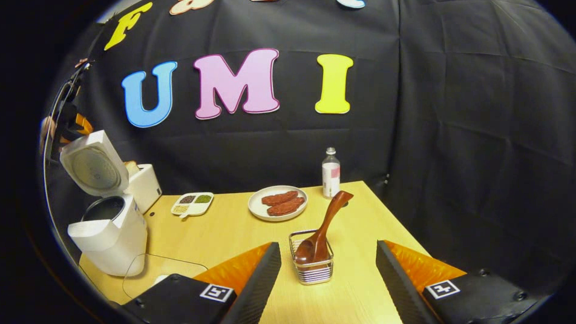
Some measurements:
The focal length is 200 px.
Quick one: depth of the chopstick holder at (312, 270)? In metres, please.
The z-distance from the camera to the chopstick holder at (312, 270) is 0.294 metres.

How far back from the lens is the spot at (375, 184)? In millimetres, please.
The distance between the lens and the spot at (375, 184) is 987 millimetres.

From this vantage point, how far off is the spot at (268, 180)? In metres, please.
In camera coordinates, the spot at (268, 180) has a depth of 0.871 metres.

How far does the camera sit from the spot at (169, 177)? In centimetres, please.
The distance from the camera to the spot at (169, 177) is 78.8 centimetres.

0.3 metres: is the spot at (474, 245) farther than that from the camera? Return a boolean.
true

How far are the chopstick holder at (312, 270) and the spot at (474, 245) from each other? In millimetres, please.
The actual distance between the chopstick holder at (312, 270) and the spot at (474, 245) is close to 750 millimetres.

